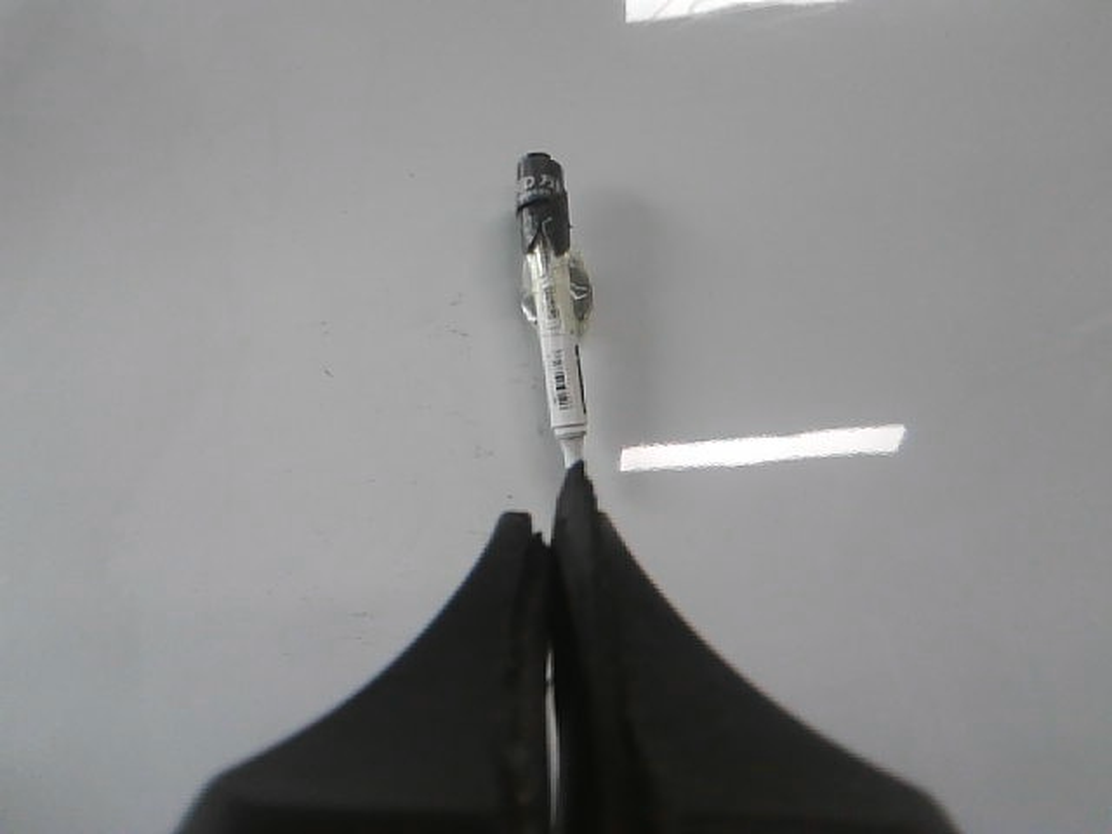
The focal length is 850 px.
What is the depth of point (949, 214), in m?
0.375
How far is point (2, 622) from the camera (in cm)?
33.7
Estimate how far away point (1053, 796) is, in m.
0.331
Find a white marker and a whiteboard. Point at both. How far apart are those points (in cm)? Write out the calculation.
White marker: at (560, 357), depth ≈ 33.8 cm
Whiteboard: at (263, 261), depth ≈ 36.5 cm
Difference across the image ≈ 13.3 cm
Depth difference = 36.5 - 33.8 = 2.7 cm
Straight-line distance = √(difference across the image² + depth difference²) = √(13.3² + 2.7²) = 13.6 cm
